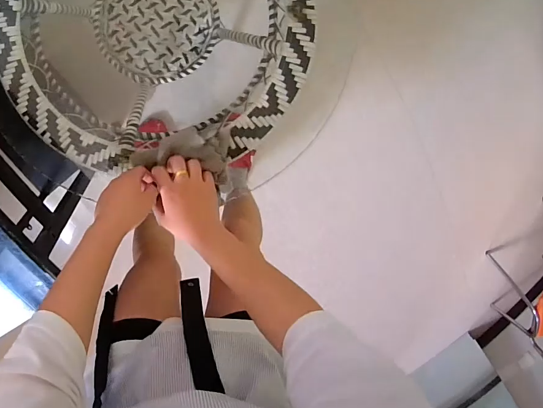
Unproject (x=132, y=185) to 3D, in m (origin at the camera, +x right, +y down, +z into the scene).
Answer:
(-0.179, -0.024, 0.466)

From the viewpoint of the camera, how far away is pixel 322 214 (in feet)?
4.328

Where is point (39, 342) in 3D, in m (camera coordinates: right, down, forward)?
(-0.197, 0.130, 0.275)

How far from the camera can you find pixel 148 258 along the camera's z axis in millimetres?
708

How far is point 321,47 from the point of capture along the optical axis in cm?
107.6

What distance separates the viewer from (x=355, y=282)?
153.6cm

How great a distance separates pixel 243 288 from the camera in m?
0.419

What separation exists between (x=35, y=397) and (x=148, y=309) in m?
0.323

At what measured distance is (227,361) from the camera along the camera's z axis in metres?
0.458

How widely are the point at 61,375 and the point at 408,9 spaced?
1281 mm

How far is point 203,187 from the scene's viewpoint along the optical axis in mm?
508

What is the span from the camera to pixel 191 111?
3.508 feet

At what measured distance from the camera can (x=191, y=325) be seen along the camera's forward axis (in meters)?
0.505

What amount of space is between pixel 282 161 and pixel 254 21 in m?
0.422

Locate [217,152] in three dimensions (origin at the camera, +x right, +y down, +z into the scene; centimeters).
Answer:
(-7.7, -7.4, 53.7)
